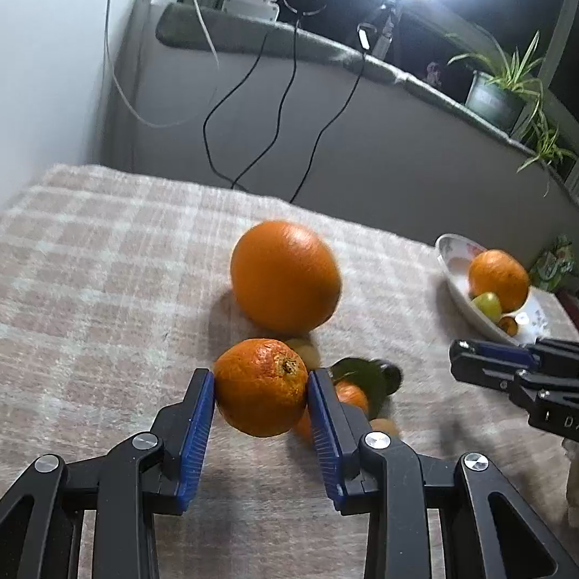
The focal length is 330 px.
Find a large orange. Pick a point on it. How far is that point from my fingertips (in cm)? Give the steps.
Where the fingertips would meet: at (260, 378), depth ≈ 13.1 cm
Large orange: at (284, 270), depth ≈ 18.2 cm
Forward = object depth − fingertip depth = 18.2 − 13.1 = 5.1 cm
Right of the fingertips ≈ 1.3 cm
Down from the fingertips ≈ -4.6 cm
Distance = √(forward² + right² + down²) = √(5.1² + 1.3² + (-4.6)²) = 7.0 cm
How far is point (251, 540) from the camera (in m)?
0.116
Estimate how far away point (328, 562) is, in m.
0.113
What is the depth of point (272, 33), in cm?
41.9
